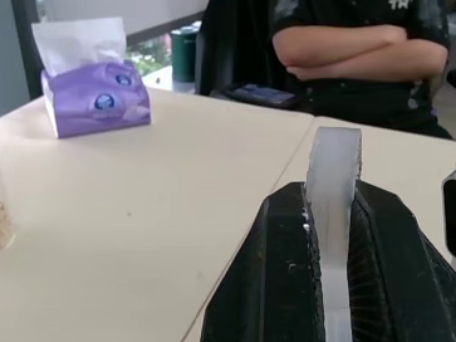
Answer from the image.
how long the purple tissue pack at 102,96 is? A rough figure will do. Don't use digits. One hundred eighteen millimetres.
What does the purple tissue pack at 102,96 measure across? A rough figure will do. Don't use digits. Eighty-two millimetres.
